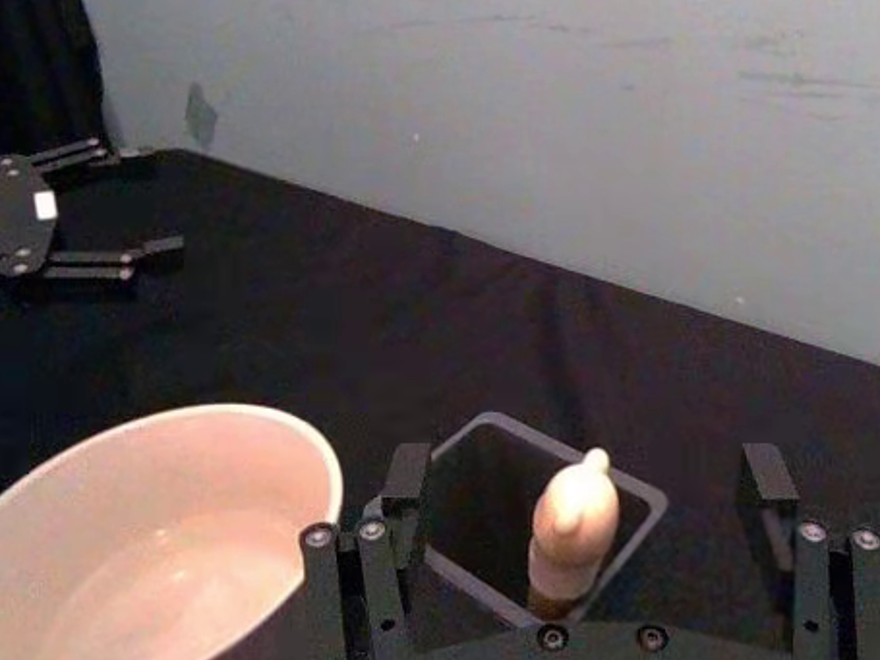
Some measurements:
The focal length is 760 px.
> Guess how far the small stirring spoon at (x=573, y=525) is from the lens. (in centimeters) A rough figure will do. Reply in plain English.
In camera coordinates, the small stirring spoon at (x=573, y=525) has a depth of 15cm.
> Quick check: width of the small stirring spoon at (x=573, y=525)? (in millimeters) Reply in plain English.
The span of the small stirring spoon at (x=573, y=525) from edge to edge is 17mm.
